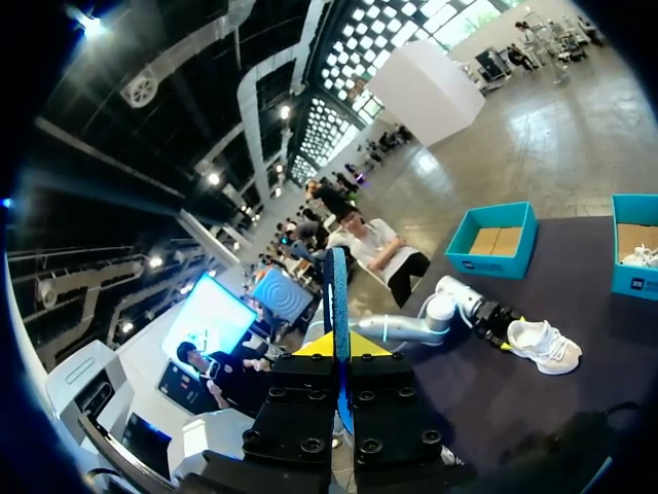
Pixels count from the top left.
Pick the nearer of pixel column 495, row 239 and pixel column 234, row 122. That's pixel column 495, row 239.
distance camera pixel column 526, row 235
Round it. Close to 0.6 m.
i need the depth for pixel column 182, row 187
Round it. 4.5 m.
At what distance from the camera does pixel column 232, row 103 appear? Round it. 4.1 m or so.
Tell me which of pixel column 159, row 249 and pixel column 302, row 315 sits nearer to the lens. It's pixel column 302, row 315.
